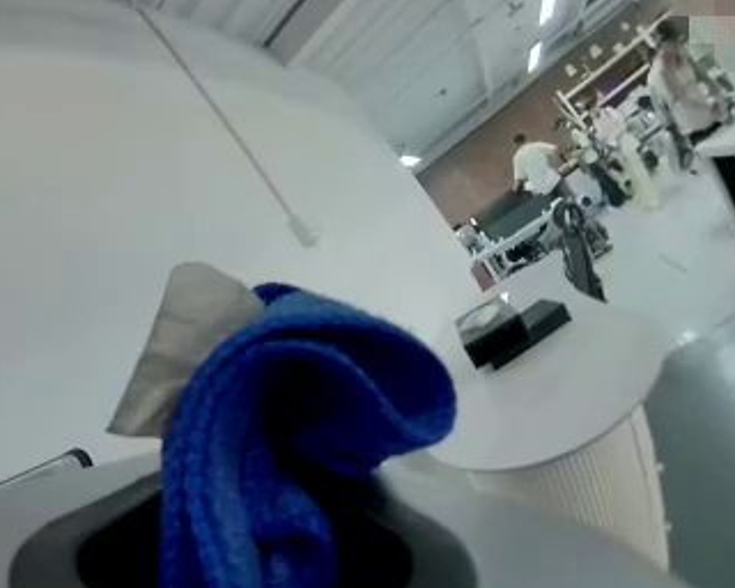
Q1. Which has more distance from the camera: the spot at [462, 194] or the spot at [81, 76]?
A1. the spot at [462, 194]

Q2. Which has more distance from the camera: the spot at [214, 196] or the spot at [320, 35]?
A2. the spot at [320, 35]

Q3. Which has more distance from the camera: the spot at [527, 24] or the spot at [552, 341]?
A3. the spot at [527, 24]

